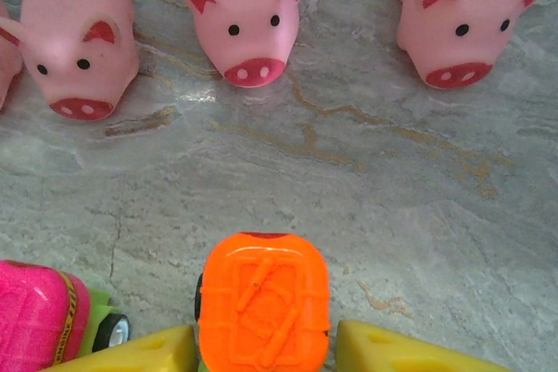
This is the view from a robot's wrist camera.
**If you push the pink-topped car located at [16, 324] toward the centre of the photo, on which side of it are you, right or left?
1: right
2: left**
2: left

**If this photo were cropped to just its left half, would most of the pink-topped car located at [16, 324] survive the crop?
1: no
2: yes**
2: yes

